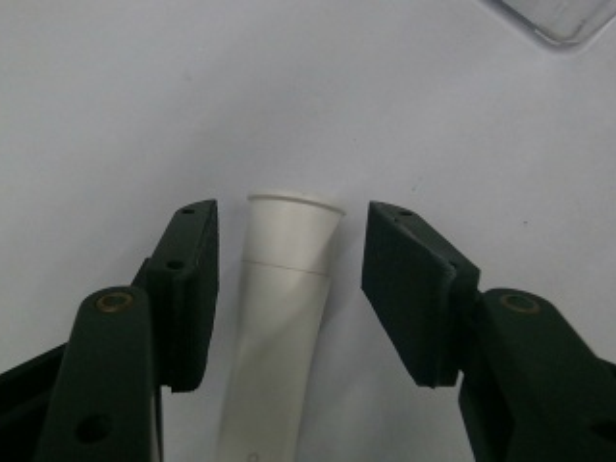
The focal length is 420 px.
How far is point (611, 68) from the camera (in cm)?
12.2
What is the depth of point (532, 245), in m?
0.120
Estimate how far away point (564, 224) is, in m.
0.120
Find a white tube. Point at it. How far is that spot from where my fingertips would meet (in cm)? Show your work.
Where the fingertips would meet: at (301, 238), depth ≈ 11.2 cm
White tube: at (285, 308), depth ≈ 8.9 cm
Forward = object depth - fingertip depth = 8.9 - 11.2 = -2.3 cm
Right of the fingertips ≈ -0.5 cm
Down from the fingertips ≈ 1.5 cm
Distance = sqrt(forward^2 + right^2 + down^2) = sqrt((-2.3)^2 + (-0.5)^2 + 1.5^2) = 2.8 cm
